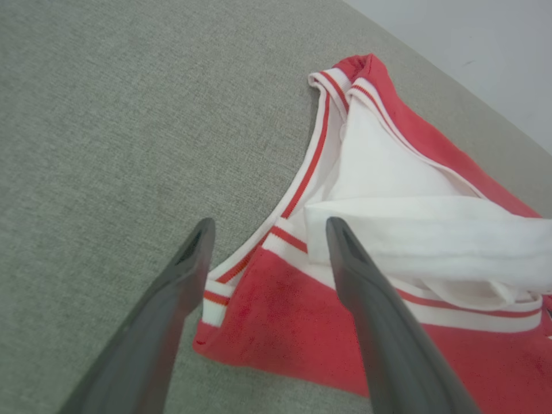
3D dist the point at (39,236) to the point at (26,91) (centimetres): 6.7
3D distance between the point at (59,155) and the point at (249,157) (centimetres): 8.4
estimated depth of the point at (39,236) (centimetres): 9.7
